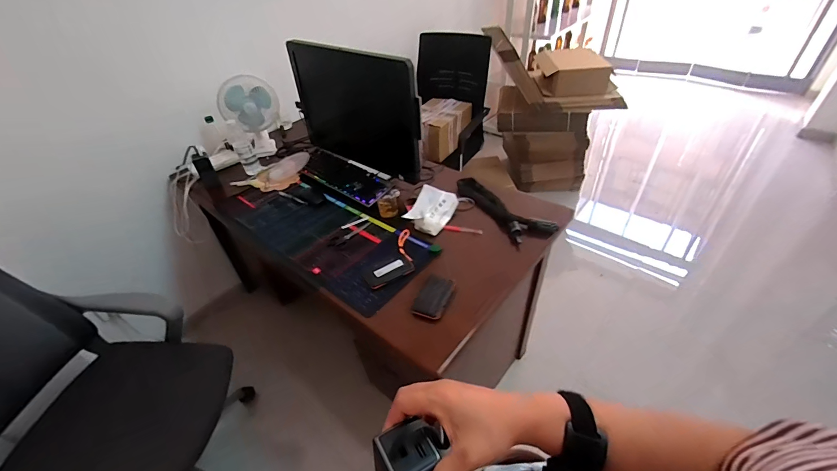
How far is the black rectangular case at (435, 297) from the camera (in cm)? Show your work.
Endpoints: (444, 277), (422, 317)
Physical span ≈ 11.1 cm
Span in the image = sqrt((444 - 422)^2 + (317 - 277)^2) = 46 px
Focal length ≈ 360 px
Distance from the camera = focal length * physical span / span in the image = 360 * 11.1 / 46 = 86.9 cm
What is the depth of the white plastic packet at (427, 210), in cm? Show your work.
Endpoints: (444, 190), (417, 230)
Physical span ≈ 15.0 cm
Span in the image = sqrt((444 - 417)^2 + (230 - 190)^2) = 48 px
Distance from the camera = focal length * physical span / span in the image = 360 * 15.0 / 48 = 112.5 cm
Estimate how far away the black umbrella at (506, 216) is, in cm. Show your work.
Endpoints: (457, 181), (554, 234)
Physical span ≈ 34.8 cm
Span in the image = sqrt((554 - 457)^2 + (234 - 181)^2) = 111 px
Distance from the camera = focal length * physical span / span in the image = 360 * 34.8 / 111 = 112.9 cm
